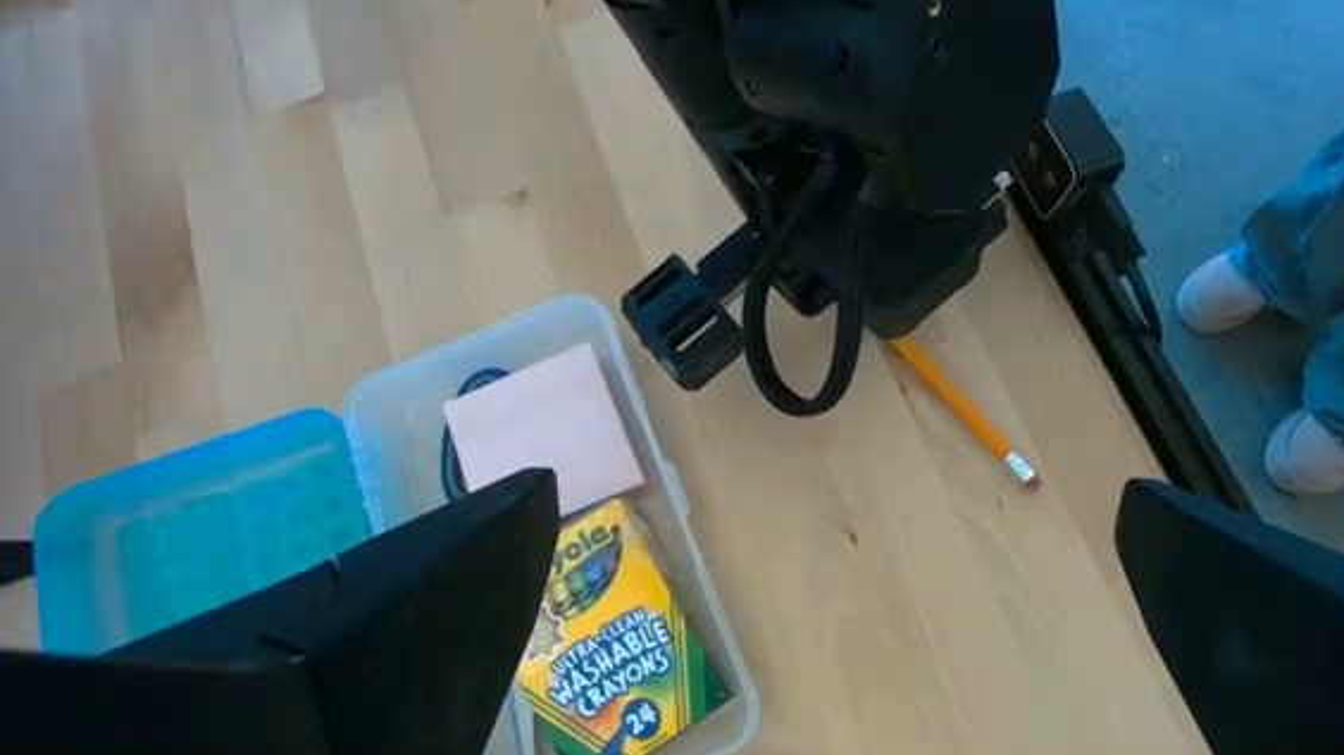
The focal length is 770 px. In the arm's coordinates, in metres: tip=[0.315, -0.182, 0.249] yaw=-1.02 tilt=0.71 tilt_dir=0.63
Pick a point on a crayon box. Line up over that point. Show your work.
Crayon box: pixel (608, 658)
Spot straight below the gripper: (832, 621)
Gap right in the picture ~ -0.092 m
Gap up in the picture ~ -0.016 m
Picture right, in the arm's axes = (cos(yaw), sin(yaw)) = (cos(-1.02), sin(-1.02)) = (0.523, -0.852)
Picture up, in the arm's axes = (-sin(yaw), cos(yaw)) = (0.852, 0.523)
Move = gap right * picture right + gap up * picture up = -0.092 * (0.523, -0.852) + (-0.016) * (0.852, 0.523) = (-0.062, 0.070) m
New position = tip + move = (0.315, -0.182) + (-0.062, 0.070) = (0.253, -0.112) m
Length of the move = sqrt((-0.062)**2 + 0.070**2) = 0.094 m
Lined up to begin with (within 0.02 m)? 0.094 >= 0.02, so no
